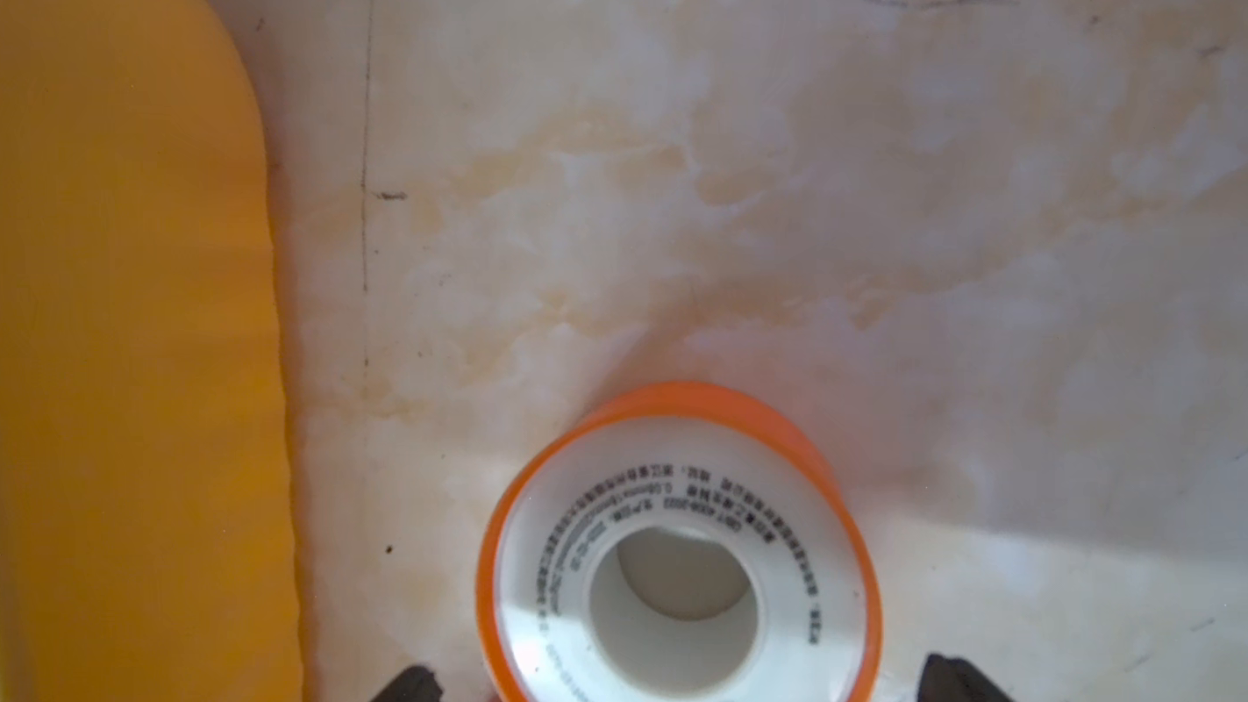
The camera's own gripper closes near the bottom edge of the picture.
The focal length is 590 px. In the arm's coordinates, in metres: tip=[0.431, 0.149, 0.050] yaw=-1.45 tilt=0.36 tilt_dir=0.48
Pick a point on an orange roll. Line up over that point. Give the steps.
Orange roll: at (680, 597)
Spot straight below the gripper: (711, 588)
Offset right in the picture ≈ -0.006 m
Offset up in the picture ≈ -0.002 m
Picture right, in the arm's axes = (cos(yaw), sin(yaw)) = (cos(-1.45), sin(-1.45)) = (0.121, -0.993)
Picture up, in the arm's axes = (-sin(yaw), cos(yaw)) = (0.993, 0.121)
Move = offset right × picture right + offset up × picture up = -0.006 × (0.121, -0.993) + (-0.002) × (0.993, 0.121) = (-0.003, 0.006) m
Goal = tip + move = (0.431, 0.149) + (-0.003, 0.006) = (0.428, 0.155) m
Length of the move = √((-0.003)² + 0.006²) = 0.007 m
Lined up before the move (within 0.02 m)? 0.007 < 0.02, so yes
